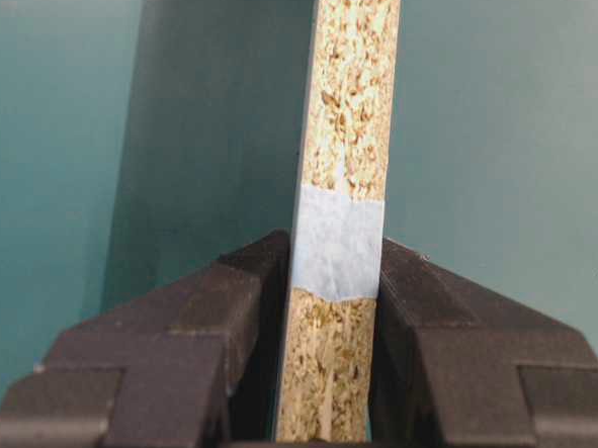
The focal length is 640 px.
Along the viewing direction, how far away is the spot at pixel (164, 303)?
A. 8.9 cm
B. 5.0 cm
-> A
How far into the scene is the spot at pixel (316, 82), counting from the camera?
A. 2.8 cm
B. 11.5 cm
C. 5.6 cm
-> B
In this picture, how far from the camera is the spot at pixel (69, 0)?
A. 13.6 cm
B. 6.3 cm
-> A
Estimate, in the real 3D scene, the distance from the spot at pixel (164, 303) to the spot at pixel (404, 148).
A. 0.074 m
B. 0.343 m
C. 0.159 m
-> A
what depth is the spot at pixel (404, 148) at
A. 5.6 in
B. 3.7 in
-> A
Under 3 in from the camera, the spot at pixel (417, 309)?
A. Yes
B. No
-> B
